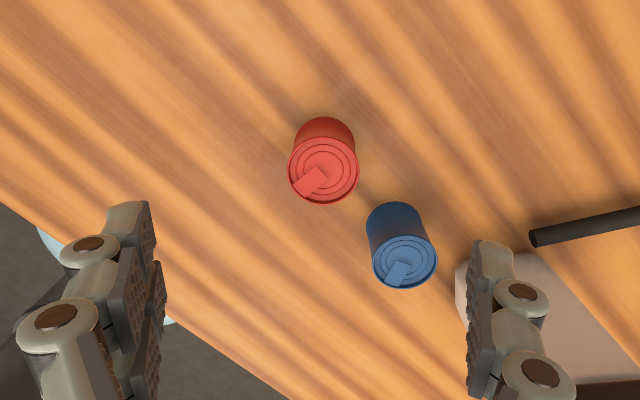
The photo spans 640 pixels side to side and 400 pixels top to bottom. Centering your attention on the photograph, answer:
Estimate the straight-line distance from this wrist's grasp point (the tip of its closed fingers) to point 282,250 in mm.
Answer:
225

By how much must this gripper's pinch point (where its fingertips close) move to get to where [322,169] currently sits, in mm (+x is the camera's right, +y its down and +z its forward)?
(4, -43, 122)

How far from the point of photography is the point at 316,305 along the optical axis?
0.39 m

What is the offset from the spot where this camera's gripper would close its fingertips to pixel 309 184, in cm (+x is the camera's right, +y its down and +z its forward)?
(-0.5, -3.3, 12.5)

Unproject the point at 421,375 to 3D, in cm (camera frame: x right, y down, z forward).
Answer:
(11.8, 20.4, 43.5)

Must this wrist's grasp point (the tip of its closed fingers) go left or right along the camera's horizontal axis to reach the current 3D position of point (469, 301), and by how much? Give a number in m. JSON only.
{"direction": "right", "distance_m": 0.052}

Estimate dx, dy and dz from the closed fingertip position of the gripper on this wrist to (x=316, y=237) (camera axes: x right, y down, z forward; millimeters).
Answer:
(-1, 14, 213)

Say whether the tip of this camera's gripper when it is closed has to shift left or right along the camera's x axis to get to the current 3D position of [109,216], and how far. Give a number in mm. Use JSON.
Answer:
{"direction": "left", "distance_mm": 67}

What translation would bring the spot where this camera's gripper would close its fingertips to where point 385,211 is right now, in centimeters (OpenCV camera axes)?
(6.0, -1.1, 18.3)

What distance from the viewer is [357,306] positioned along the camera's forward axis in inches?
15.46

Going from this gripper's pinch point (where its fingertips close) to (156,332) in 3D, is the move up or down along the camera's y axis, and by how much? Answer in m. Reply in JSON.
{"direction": "down", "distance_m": 0.025}

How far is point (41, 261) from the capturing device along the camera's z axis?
1.31m

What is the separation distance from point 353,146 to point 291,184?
5.6 cm

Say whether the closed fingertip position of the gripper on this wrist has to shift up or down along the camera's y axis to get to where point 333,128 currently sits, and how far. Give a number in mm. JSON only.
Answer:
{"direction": "up", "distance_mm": 75}

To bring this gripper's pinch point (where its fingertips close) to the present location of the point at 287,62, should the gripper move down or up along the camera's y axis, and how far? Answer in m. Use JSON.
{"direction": "up", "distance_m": 0.127}

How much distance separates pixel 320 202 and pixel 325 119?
71mm

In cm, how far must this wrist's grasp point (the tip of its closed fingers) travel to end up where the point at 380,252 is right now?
16.1

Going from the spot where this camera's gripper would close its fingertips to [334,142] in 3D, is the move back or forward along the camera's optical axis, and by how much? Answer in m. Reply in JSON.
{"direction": "forward", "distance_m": 0.113}

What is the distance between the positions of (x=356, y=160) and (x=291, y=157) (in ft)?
0.15

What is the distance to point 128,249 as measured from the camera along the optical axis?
0.349 ft
